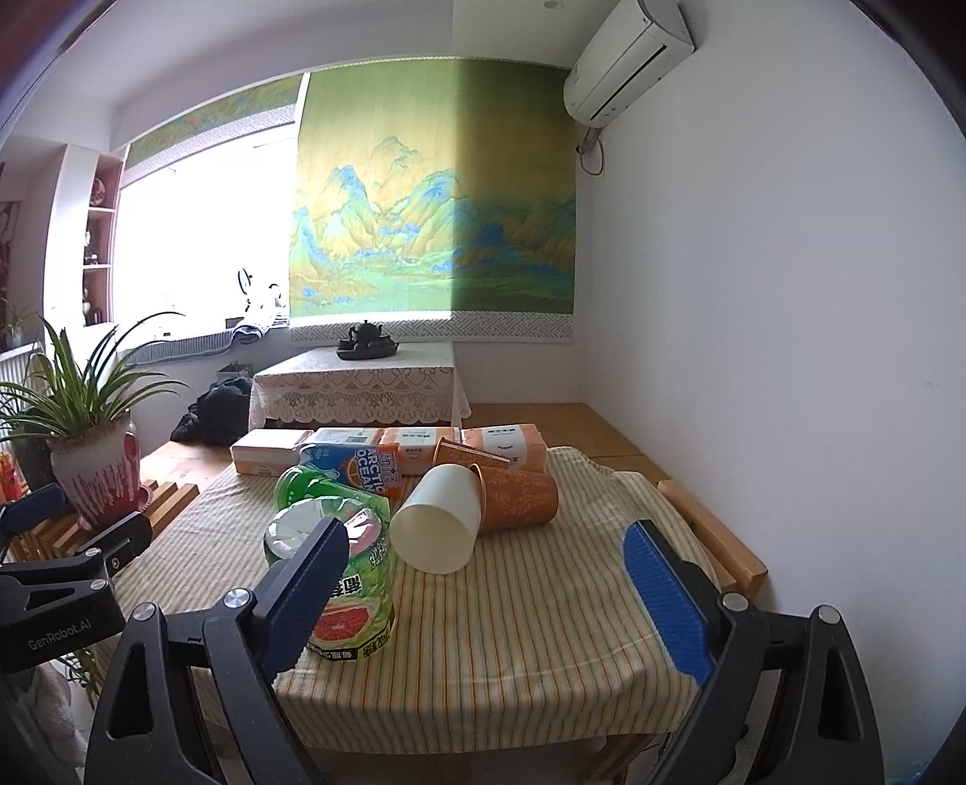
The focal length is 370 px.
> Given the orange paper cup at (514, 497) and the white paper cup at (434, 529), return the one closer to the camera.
white paper cup
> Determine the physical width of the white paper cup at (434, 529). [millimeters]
67
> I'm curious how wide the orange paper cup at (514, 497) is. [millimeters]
58
